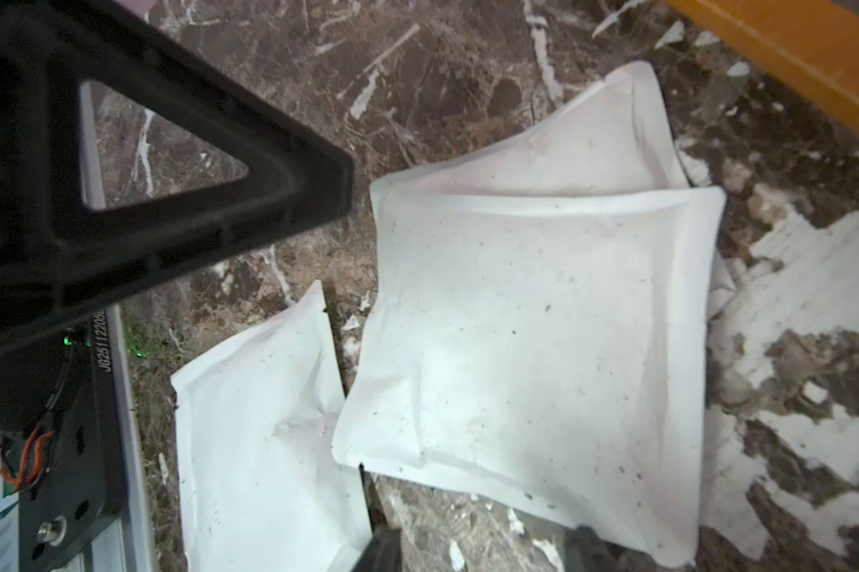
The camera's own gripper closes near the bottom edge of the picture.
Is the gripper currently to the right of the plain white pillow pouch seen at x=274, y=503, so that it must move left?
Yes.

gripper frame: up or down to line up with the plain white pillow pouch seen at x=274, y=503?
Down.

